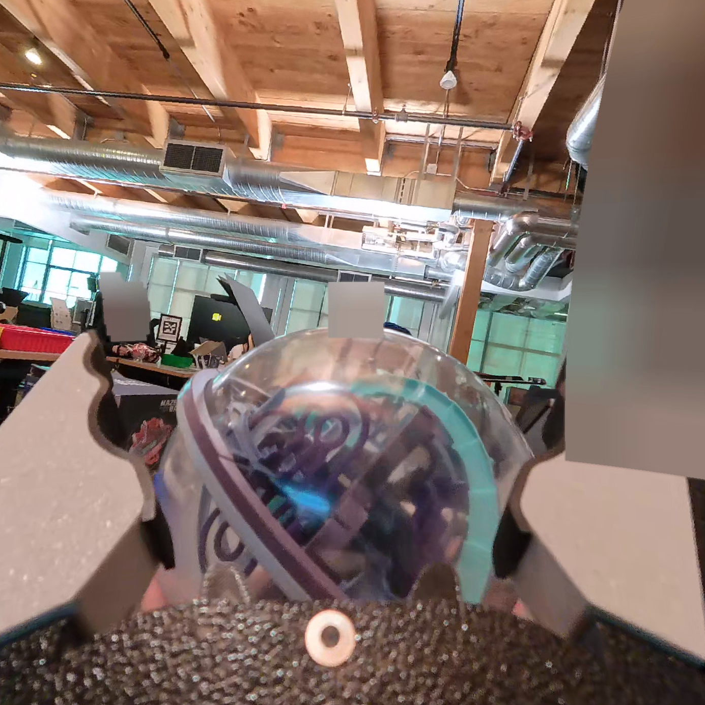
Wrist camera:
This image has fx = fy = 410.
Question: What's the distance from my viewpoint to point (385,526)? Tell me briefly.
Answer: From the viewpoint of this photo, point (385,526) is 0.12 m away.

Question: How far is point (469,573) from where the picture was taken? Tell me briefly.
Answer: The depth of point (469,573) is 0.12 m.

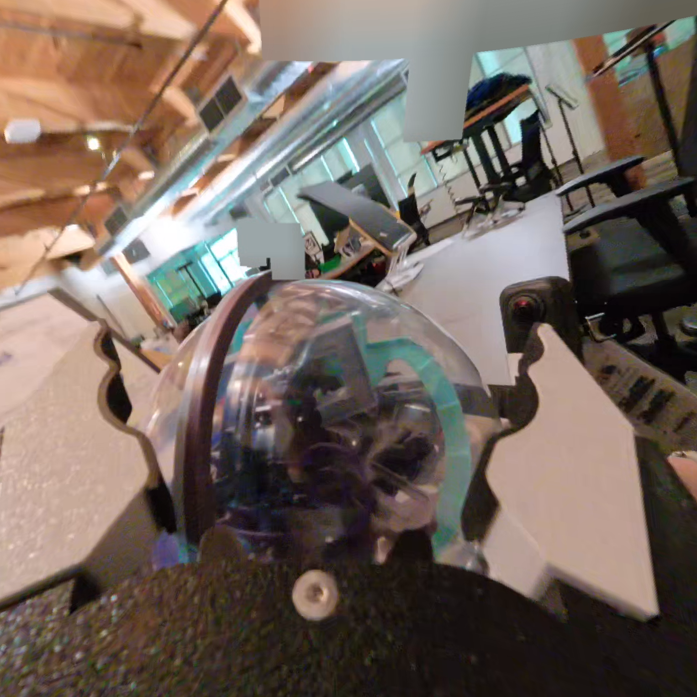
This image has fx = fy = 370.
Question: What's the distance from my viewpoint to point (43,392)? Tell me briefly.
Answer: From the viewpoint of this photo, point (43,392) is 0.08 m away.

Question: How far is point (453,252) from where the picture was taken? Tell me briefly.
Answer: The depth of point (453,252) is 1.58 m.

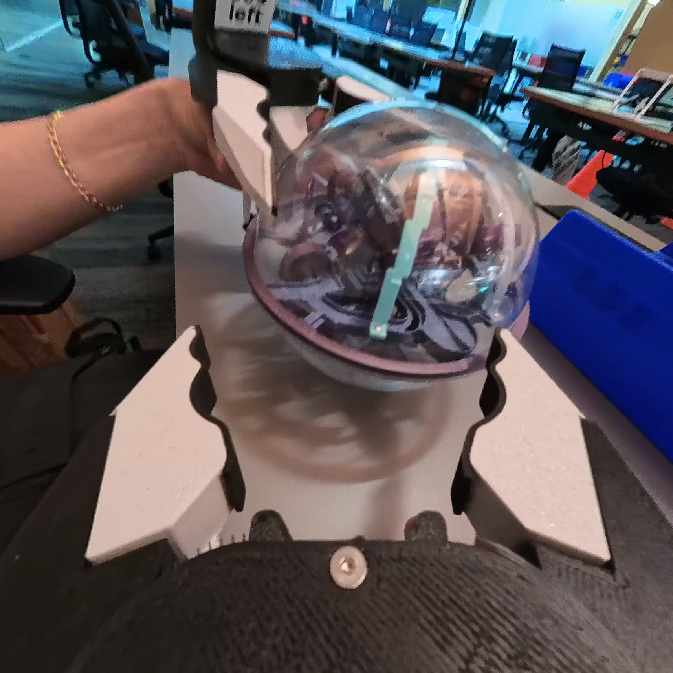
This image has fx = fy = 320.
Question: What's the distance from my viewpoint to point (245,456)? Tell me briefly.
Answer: From the viewpoint of this photo, point (245,456) is 0.18 m away.

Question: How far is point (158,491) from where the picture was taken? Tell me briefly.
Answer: The depth of point (158,491) is 0.06 m.

